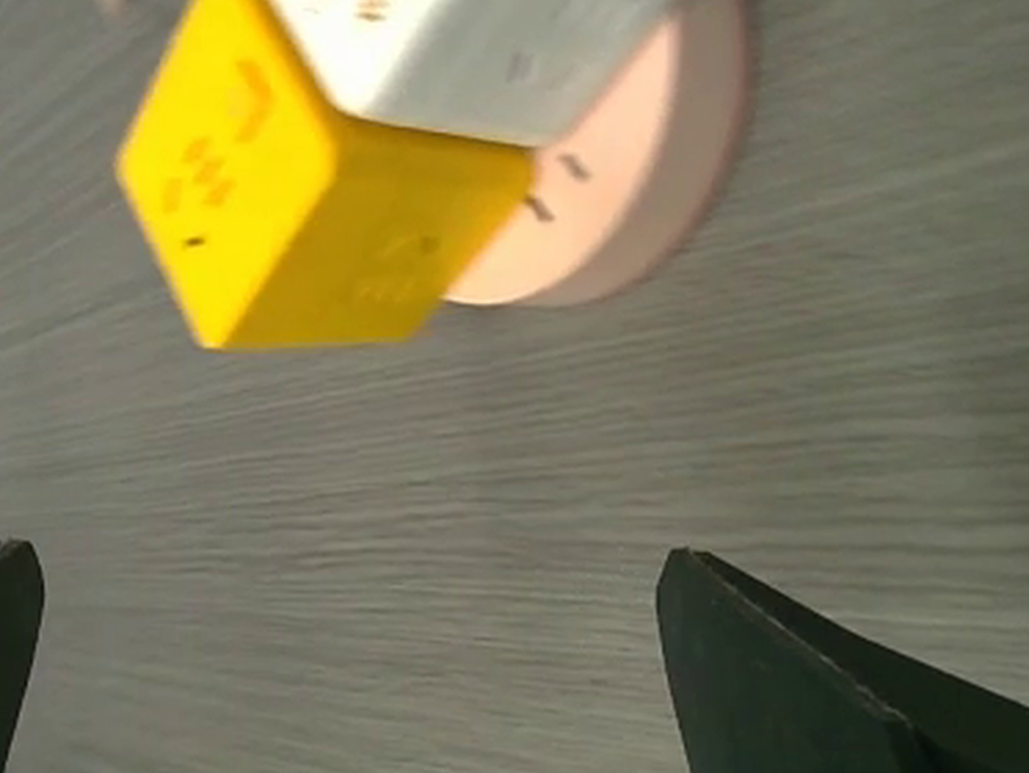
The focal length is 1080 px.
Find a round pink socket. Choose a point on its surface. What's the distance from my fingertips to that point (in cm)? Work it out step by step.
Where the fingertips would meet: at (342, 571), depth ≈ 14.9 cm
Round pink socket: at (624, 186), depth ≈ 21.8 cm
Ahead = object depth - fingertip depth = 21.8 - 14.9 = 6.9 cm
Right of the fingertips ≈ 5.6 cm
Down from the fingertips ≈ -6.9 cm
Straight-line distance = √(ahead² + right² + down²) = √(6.9² + 5.6² + (-6.9)²) = 11.3 cm
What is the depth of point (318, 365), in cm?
34.1
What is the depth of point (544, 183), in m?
0.233
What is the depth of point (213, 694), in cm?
40.5
